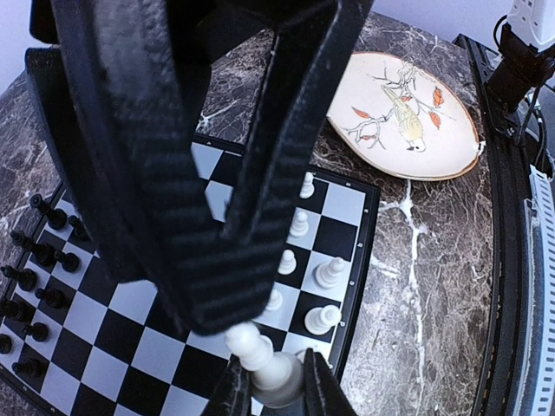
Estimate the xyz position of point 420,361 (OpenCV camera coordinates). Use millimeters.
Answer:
(122, 124, 199)

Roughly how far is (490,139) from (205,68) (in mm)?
392

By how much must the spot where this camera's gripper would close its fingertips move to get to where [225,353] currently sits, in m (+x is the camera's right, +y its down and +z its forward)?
(-0.032, 0.043, 0.090)

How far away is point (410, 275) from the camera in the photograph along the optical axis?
9.14 inches

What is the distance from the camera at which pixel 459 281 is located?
0.231m

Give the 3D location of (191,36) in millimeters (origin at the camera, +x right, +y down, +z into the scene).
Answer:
(-25, -54, 80)

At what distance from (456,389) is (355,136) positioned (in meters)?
0.254

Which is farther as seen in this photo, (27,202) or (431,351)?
(27,202)

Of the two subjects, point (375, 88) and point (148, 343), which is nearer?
point (148, 343)

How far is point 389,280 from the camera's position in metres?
0.230

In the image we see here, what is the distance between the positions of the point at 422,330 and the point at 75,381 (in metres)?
0.275

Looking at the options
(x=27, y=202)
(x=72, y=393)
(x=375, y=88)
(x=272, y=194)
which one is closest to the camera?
(x=272, y=194)

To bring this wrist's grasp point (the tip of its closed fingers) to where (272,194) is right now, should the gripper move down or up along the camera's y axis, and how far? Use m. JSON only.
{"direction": "up", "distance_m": 0.056}

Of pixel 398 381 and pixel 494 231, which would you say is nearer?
pixel 398 381

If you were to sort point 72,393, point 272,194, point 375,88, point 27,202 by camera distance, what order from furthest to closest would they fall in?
point 375,88 → point 27,202 → point 72,393 → point 272,194

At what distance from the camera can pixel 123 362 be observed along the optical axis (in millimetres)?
172

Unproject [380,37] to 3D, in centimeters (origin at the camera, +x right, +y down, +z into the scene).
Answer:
(17.7, -27.6, 40.3)

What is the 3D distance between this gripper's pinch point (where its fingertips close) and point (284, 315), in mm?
107

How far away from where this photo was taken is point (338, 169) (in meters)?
0.276

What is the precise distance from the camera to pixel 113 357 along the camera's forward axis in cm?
17.3

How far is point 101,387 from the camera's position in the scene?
6.37 inches

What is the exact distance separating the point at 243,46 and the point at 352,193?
0.852ft

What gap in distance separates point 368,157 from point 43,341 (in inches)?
12.43

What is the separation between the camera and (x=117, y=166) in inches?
1.28

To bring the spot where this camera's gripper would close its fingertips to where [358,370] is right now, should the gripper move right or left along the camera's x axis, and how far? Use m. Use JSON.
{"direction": "right", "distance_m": 0.064}

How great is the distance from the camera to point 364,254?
0.221 m

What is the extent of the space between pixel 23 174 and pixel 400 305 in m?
0.400
